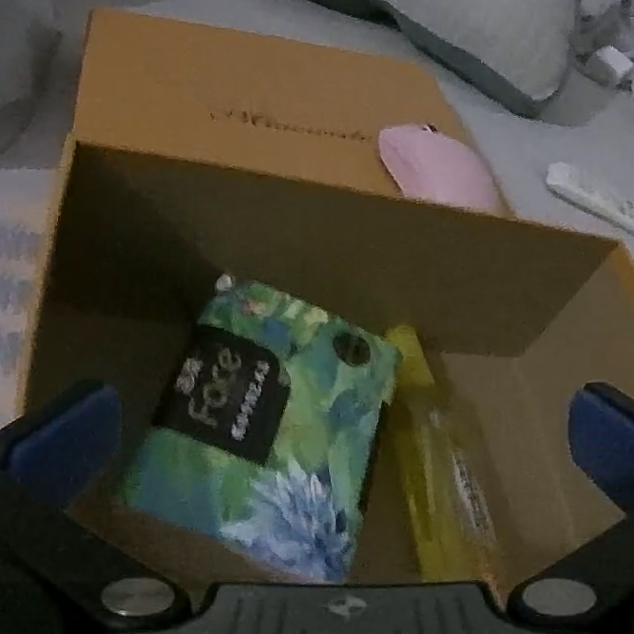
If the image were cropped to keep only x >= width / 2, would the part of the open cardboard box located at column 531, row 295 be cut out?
No.
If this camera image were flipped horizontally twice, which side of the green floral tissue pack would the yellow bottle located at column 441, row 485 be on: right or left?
Right.
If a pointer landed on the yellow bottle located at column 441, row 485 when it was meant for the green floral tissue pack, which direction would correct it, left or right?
Left.
